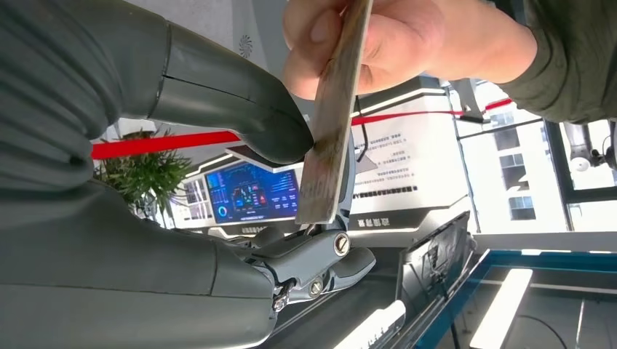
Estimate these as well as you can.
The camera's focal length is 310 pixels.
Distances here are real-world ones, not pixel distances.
- How far from pixel [263, 32] is pixel [263, 39]?
- 0.03 metres
- How much more depth does pixel [247, 172] have than pixel [263, 39]?
- 5.23 metres
- Range to pixel [244, 18]?
- 1.20 metres
- How far does pixel [450, 187] lie from the point of view of this shot?
- 4.53 metres
- Assess if pixel [263, 32] is at a larger distance from the camera than pixel [530, 264].
- No
- Along the viewing direction, how far away is pixel [415, 215]?
- 4.74 metres
- how far is it pixel [247, 172] to pixel [530, 264]
- 4.88 metres
